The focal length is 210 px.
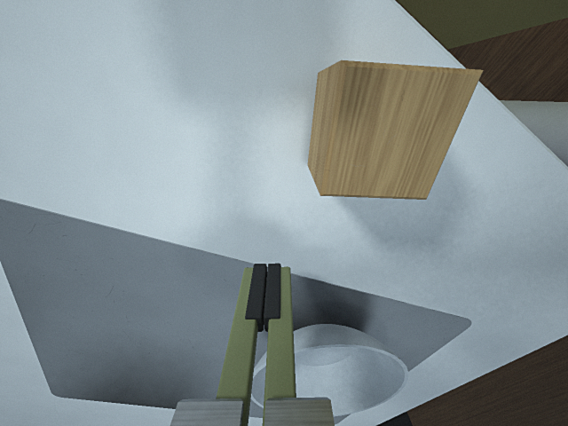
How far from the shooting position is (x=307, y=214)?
13.1 centimetres

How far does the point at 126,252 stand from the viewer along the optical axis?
0.14 meters

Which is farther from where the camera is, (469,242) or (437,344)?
(437,344)

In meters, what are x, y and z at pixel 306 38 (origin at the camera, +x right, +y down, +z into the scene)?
(0.010, -0.074, 0.088)

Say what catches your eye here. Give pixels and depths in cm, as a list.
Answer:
- bowl [340, 368]: 21.5 cm
- block [385, 127]: 6.6 cm

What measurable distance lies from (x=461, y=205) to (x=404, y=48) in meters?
0.10

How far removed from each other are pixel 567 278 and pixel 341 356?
20.0 centimetres

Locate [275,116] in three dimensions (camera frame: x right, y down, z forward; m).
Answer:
(-0.004, -0.048, 0.102)

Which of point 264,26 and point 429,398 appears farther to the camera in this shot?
point 429,398

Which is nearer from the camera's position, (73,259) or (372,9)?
(372,9)

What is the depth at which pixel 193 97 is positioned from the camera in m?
0.10

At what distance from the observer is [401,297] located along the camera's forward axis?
17.4 cm

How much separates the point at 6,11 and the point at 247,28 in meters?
0.09

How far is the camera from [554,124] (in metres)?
0.29

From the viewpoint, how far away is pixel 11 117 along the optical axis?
99 millimetres

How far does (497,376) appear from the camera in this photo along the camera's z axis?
1671mm

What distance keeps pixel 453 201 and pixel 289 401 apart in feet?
0.46

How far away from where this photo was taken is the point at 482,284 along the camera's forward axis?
0.17m
